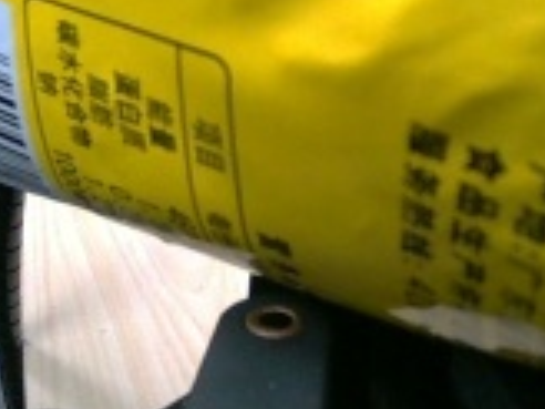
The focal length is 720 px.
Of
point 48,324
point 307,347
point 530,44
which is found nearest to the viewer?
point 530,44

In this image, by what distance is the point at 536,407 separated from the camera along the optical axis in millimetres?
63

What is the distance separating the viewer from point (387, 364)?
8.2cm

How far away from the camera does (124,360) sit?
0.267 metres

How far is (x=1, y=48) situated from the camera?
7.2 cm

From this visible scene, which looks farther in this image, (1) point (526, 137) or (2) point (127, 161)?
(2) point (127, 161)

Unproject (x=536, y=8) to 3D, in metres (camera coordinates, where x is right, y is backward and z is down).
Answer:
(0.018, -0.047, -0.013)

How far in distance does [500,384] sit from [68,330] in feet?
0.786

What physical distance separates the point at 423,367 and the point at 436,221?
2.8 centimetres

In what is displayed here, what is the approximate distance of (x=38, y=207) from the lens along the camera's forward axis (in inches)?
13.94

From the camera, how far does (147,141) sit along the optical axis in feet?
0.225

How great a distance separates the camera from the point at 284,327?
0.247 ft

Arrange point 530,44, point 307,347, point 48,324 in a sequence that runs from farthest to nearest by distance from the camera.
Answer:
1. point 48,324
2. point 307,347
3. point 530,44

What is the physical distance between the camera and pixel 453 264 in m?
0.061

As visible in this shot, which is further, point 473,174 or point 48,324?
point 48,324

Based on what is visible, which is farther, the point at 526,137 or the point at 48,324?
the point at 48,324

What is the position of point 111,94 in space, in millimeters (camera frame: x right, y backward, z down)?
(-15, -68, -10)

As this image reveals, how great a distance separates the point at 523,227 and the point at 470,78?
1.2 centimetres

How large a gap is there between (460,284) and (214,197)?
0.94 inches

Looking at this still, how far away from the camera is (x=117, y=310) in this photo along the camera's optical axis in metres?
0.289

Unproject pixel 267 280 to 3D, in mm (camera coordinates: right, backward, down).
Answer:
(-1, -80, 8)
